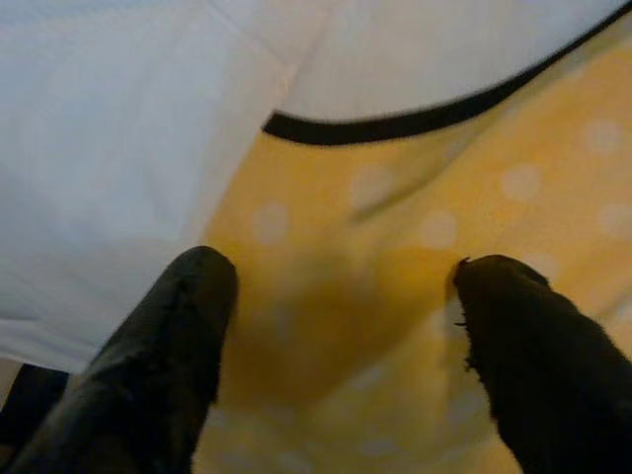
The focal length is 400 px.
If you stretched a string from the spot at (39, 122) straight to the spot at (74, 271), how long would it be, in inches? 1.7 inches.
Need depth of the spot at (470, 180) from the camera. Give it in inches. 4.0 inches.
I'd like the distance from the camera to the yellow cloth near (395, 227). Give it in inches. 4.1 inches.
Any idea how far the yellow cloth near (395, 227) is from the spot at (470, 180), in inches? 0.9 inches.
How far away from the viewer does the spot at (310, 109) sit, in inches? 4.0 inches.
